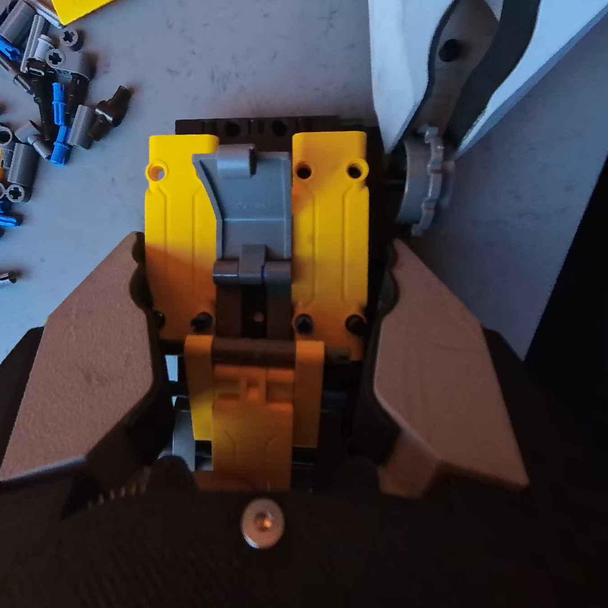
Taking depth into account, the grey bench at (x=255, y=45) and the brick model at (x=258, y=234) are 89mm apart.
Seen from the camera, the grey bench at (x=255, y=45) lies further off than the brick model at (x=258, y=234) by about 27mm.
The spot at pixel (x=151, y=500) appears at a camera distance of 53mm.
